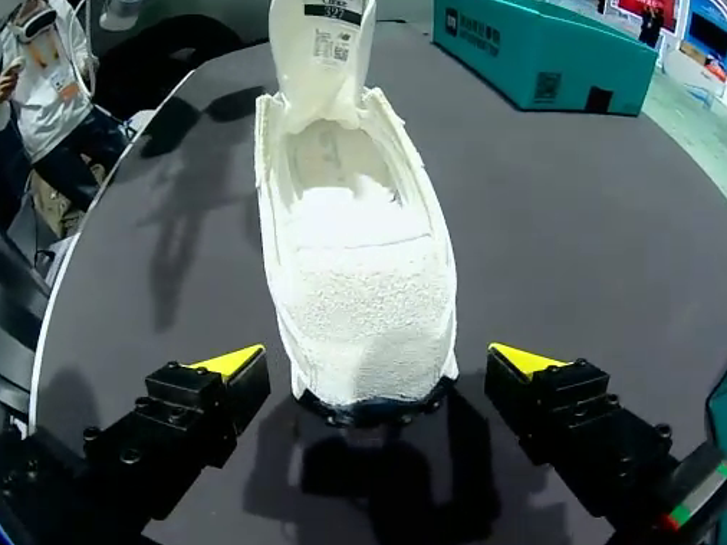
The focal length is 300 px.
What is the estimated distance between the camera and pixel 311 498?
5.18 inches

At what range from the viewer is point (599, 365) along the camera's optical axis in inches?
5.81

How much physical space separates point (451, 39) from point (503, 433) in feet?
2.00

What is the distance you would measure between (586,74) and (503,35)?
131 mm

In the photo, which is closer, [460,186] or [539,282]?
[539,282]

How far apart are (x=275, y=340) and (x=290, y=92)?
151 millimetres

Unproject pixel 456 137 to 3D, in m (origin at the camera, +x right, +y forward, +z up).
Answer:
(0.098, 0.289, 0.142)

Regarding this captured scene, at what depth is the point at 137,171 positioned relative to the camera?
33.7 cm

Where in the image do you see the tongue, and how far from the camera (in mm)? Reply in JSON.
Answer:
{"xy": [323, 32], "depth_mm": 134}

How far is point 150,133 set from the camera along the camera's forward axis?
0.41 metres

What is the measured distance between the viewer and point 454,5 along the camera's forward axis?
36.7 cm

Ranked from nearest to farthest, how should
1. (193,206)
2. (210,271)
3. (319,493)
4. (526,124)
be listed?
1. (319,493)
2. (210,271)
3. (193,206)
4. (526,124)

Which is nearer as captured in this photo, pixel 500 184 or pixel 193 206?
pixel 500 184

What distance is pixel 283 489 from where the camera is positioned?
0.442ft

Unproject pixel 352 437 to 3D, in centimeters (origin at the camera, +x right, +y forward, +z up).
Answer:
(-0.7, 15.0, -9.1)

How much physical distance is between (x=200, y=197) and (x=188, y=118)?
0.26 m

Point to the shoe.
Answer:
[358,258]

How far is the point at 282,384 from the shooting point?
0.558 feet

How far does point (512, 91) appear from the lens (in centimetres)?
32.3
